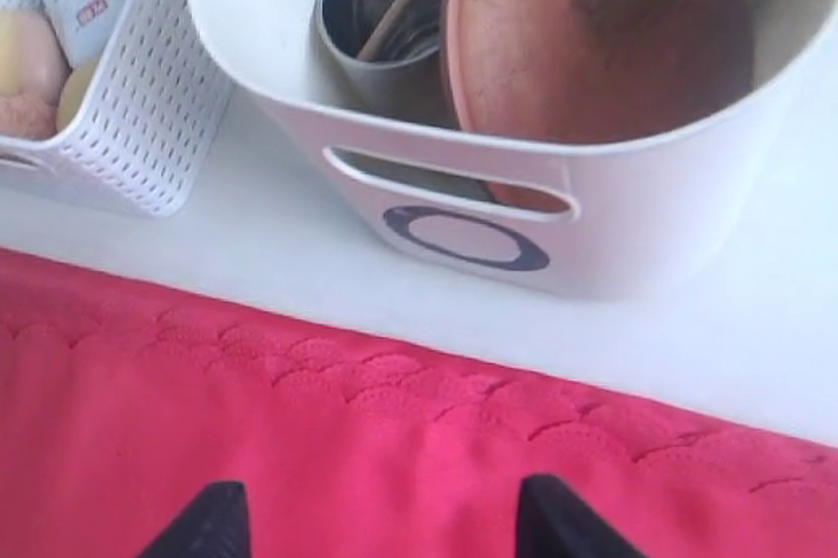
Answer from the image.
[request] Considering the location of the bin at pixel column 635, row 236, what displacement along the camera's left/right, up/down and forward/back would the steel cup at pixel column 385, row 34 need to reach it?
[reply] right: 7.3 cm / down: 7.9 cm / back: 5.6 cm
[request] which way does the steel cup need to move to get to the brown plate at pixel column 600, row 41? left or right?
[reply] right
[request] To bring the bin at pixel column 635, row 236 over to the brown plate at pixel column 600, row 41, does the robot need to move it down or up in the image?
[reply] up
